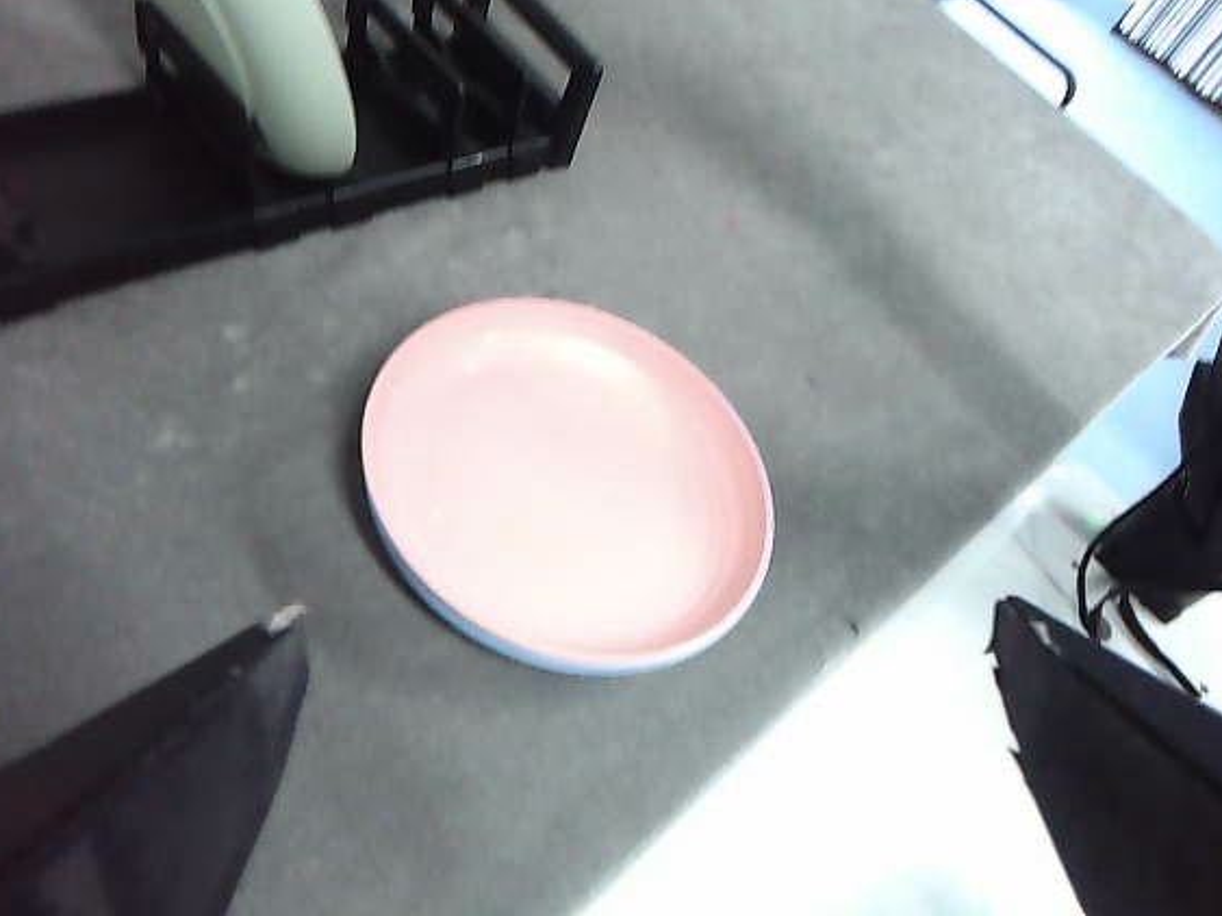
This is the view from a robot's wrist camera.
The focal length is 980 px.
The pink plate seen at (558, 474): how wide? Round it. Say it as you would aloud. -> twenty centimetres
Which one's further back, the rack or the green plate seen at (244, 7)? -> the rack
